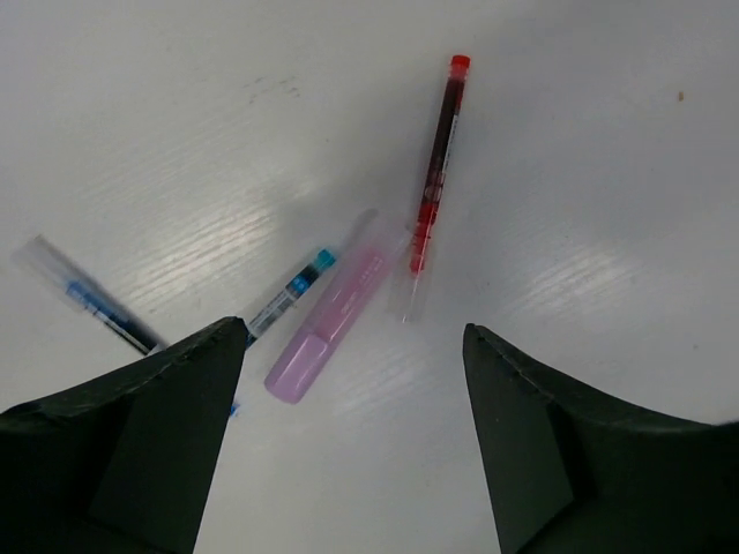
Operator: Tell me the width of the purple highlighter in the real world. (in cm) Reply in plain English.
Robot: Just about 2.3cm.
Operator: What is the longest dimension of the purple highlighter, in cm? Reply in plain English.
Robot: Best guess, 11.9cm.
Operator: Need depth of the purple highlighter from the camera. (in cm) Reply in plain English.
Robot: Its depth is about 25.0cm.
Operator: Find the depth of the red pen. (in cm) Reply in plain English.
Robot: It's 22.6cm away.
